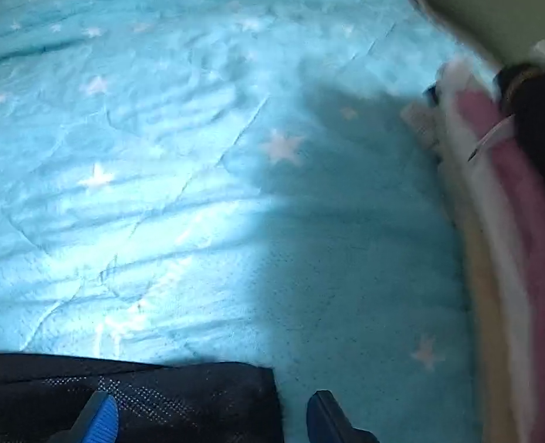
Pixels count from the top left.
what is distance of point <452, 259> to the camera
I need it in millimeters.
approx. 192 millimetres

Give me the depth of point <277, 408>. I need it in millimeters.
approx. 124 millimetres

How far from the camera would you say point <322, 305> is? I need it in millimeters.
approx. 159 millimetres

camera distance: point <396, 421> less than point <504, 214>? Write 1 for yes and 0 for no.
1

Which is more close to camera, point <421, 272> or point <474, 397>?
point <474, 397>

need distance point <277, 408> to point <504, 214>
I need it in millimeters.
approx. 147 millimetres

